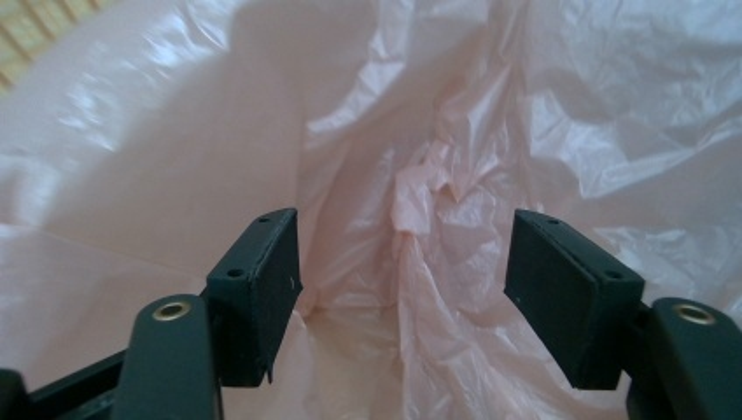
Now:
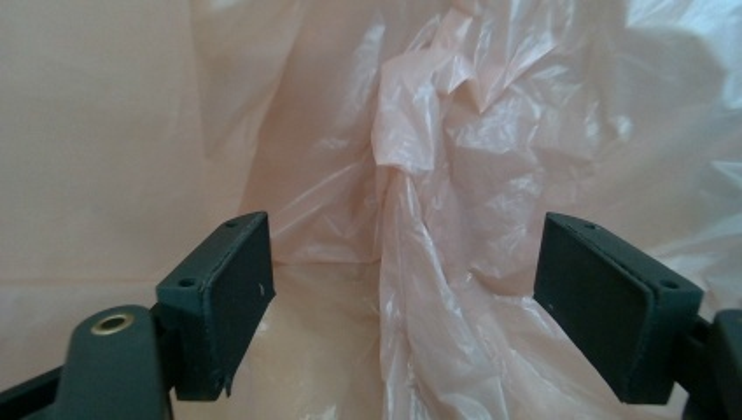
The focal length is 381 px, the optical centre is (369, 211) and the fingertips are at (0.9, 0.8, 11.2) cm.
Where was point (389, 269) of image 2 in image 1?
[404, 295]
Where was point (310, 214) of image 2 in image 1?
[345, 272]
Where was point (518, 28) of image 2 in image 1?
[475, 153]
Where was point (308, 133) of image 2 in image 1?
[346, 216]
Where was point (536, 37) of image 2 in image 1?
[487, 157]
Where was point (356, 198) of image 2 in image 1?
[377, 261]
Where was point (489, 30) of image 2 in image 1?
[459, 153]
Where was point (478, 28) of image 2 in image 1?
[452, 151]
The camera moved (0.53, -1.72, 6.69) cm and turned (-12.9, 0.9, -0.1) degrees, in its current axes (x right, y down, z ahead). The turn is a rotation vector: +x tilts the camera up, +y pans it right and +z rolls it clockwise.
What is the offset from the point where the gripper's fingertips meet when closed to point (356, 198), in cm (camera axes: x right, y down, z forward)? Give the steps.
Match in image 1: (377, 261)
Lens distortion: small
Without the rotation = (377, 261) rotated by (12.9, -0.9, 0.1) degrees = (371, 175)
Parallax in y = 175 - 198 = -23 px
Pixels from centre = 175 - 211 = -36 px
Depth = (focal length * move down - pixels from centre * move ahead) / parallax = (381 * (-1.72) - (-36) * 6.69) / (-23) = (-655.32 - (-240.84)) / (-23) = -414.48 / (-23) = 18.0 cm
Right of the camera = (x - centre x) * depth / focal length = (356 - 369) * 18.0 / 381 = -0.6 cm
Down from the camera = (y - centre y) * depth / focal length = (198 - 211) * 18.0 / 381 = -0.6 cm
Offset = (right, down, depth) - fingertips = (-0.6, -0.6, 18.0) - (0.9, 0.8, 11.2) = (-1.5, -1.4, 6.8) cm
Is that point where the fingertips would close? no
